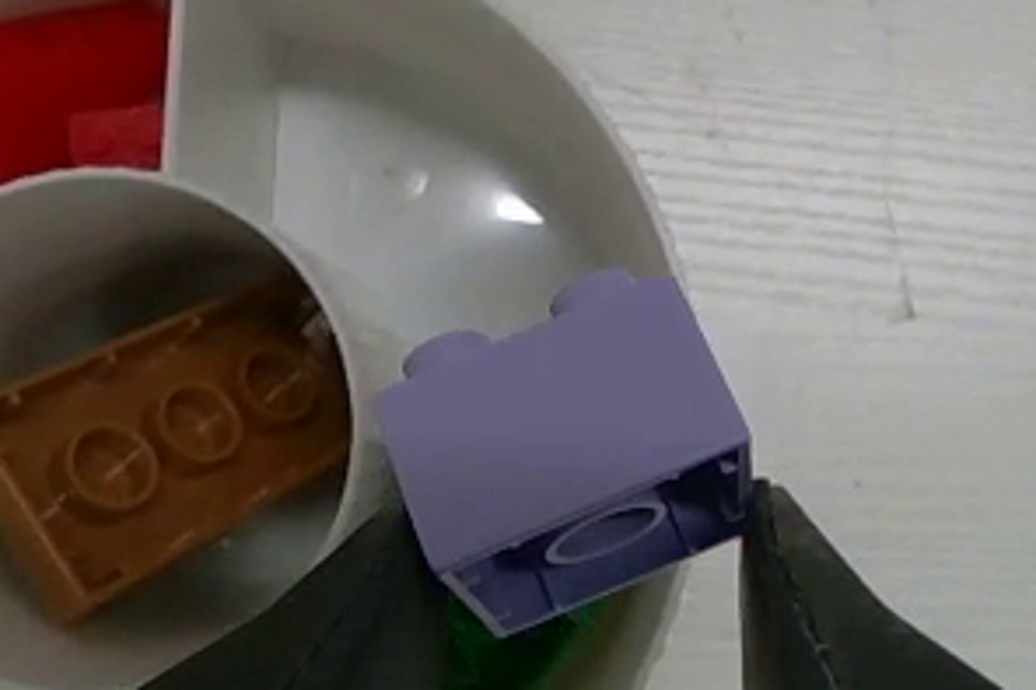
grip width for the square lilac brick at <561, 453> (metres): 0.031
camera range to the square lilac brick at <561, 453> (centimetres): 12.7
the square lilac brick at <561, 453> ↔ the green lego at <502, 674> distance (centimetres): 10.7
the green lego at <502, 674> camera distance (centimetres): 22.4
